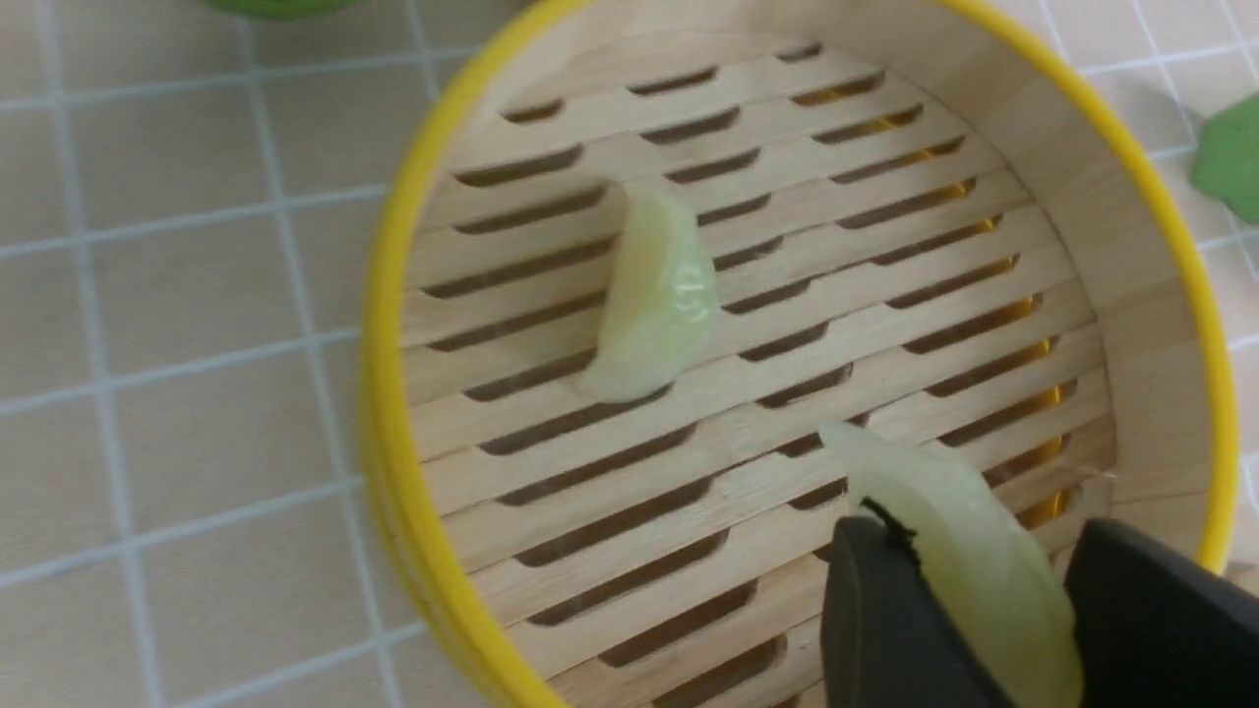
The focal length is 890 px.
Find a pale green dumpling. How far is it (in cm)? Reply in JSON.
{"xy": [662, 308], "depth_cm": 21.1}
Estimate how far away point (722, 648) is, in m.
0.21
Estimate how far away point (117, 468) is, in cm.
21.5
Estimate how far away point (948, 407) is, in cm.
25.3
